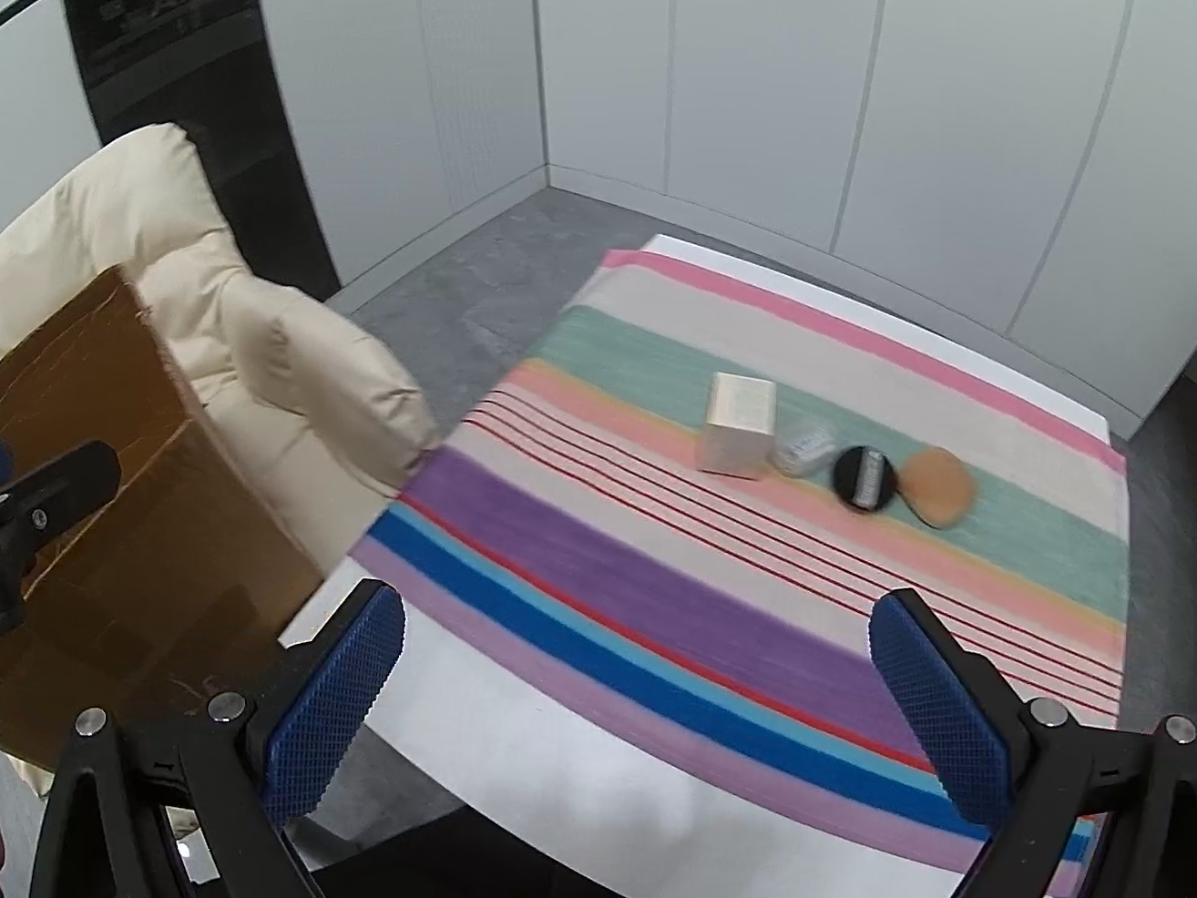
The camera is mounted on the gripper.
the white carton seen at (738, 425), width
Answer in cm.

4.6

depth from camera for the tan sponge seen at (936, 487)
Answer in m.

0.374

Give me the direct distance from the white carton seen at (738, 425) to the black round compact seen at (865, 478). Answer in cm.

10.8

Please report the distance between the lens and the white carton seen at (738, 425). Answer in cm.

36.3

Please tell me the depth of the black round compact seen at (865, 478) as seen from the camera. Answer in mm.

380

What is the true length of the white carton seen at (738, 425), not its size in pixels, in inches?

2.8

